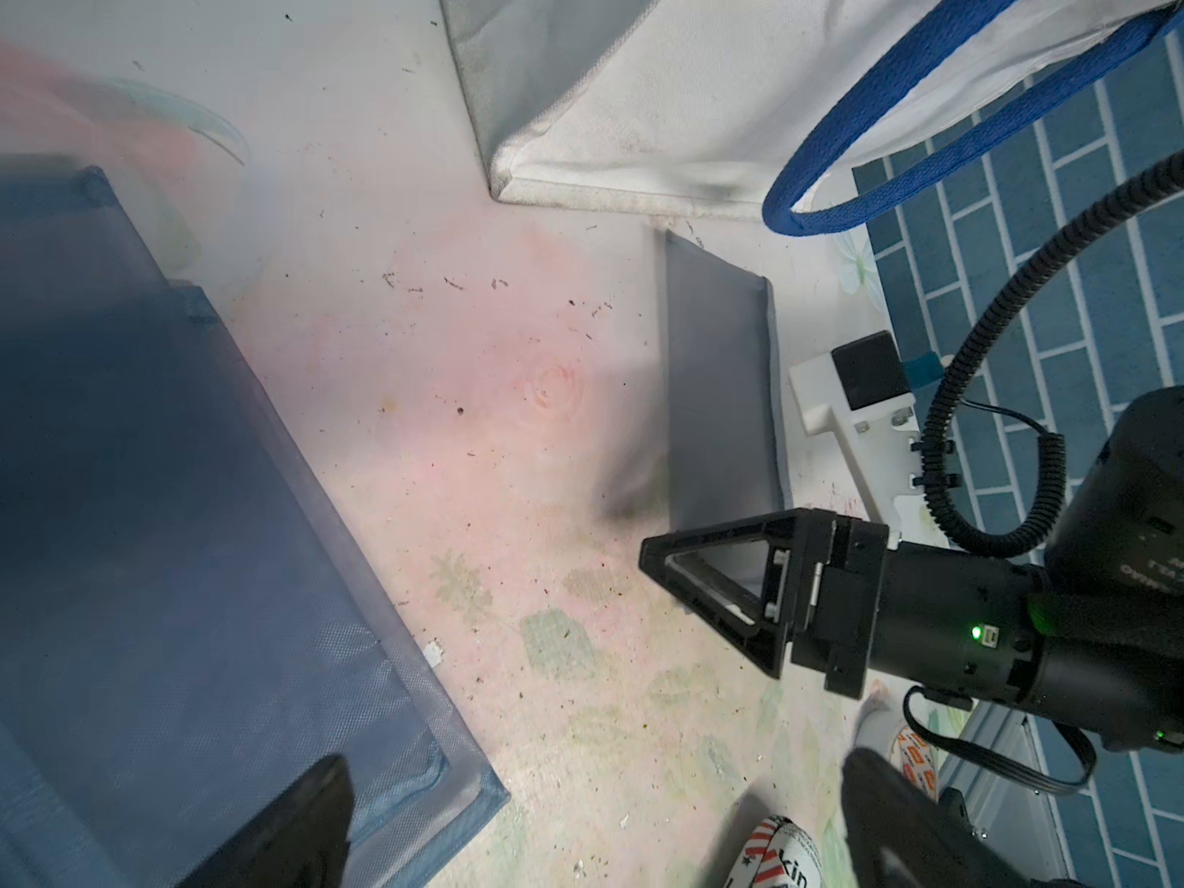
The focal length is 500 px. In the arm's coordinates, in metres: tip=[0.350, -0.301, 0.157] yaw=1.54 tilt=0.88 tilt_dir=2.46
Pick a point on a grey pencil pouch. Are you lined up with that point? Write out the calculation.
Grey pencil pouch: pixel (722, 385)
Spot straight below the gripper: (396, 661)
Error right in the image: about 0.208 m
Error up in the image: about 0.155 m
Image right, in the arm's axes = (cos(yaw), sin(yaw)) = (cos(1.54), sin(1.54)) = (0.031, 1.000)
Image up, in the arm's axes = (-sin(yaw), cos(yaw)) = (-1.000, 0.031)
Move = error right * image right + error up * image up = 0.208 * (0.031, 1.000) + 0.155 * (-1.000, 0.031) = (-0.149, 0.213) m
Target = tip + move = (0.350, -0.301) + (-0.149, 0.213) = (0.201, -0.088) m
Length of the move = sqrt((-0.149)^2 + 0.213^2) = 0.260 m
Lined up (within 0.02 m)? 0.260 >= 0.02, so no
